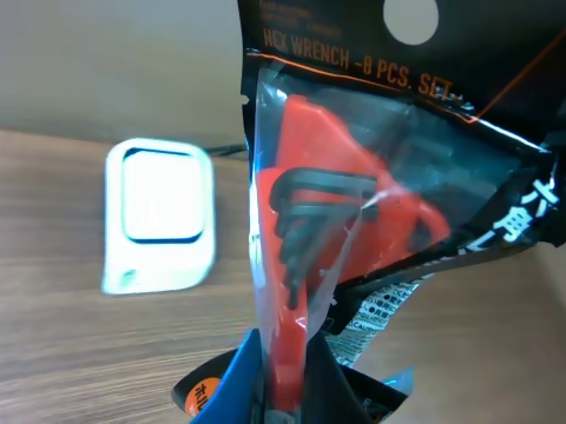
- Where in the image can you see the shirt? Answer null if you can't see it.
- null
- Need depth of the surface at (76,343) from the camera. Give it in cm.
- approx. 32.0 centimetres
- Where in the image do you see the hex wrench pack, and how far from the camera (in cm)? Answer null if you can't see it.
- (382,224), 10.6 centimetres
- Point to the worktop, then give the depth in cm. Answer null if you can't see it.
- (5,330), 30.1 centimetres
